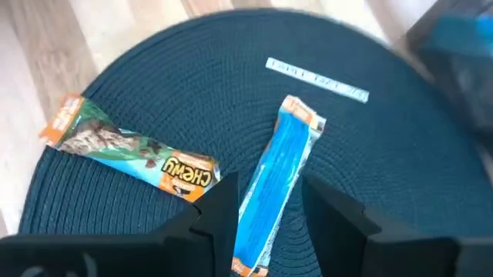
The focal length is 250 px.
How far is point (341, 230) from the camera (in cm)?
7.0
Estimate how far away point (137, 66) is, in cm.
20.7
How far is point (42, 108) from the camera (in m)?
0.191
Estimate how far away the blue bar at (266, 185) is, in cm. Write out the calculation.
True size ≈ 3.0 cm
Endpoints: (251, 179), (290, 194)
Size in the image = √((290 - 251)² + (194 - 179)²) = 42 px
Distance = focal length × true size / size in the image = 250 × 3.0 / 42 = 17.9 cm
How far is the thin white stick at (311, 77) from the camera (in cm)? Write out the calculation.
True size ≈ 10.0 cm
Endpoints: (267, 62), (368, 98)
Size in the image = √((368 - 267)² + (98 - 62)²) = 107 px
Distance = focal length × true size / size in the image = 250 × 10.0 / 107 = 23.4 cm
